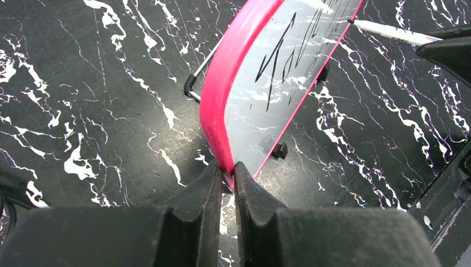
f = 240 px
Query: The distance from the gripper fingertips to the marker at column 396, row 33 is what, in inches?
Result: 8.7 inches
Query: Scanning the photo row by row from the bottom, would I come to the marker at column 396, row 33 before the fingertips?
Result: no
